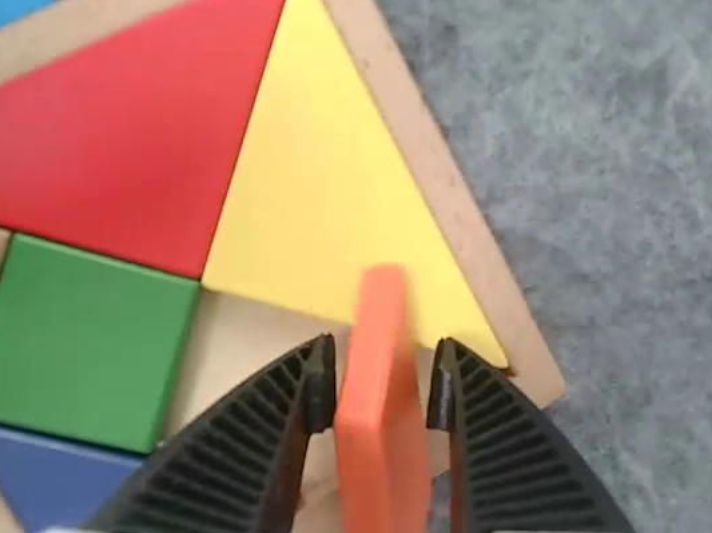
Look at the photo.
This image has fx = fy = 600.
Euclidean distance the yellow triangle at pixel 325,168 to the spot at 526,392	7 cm.
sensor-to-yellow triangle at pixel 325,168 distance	12 cm.
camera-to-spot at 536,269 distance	14 cm.
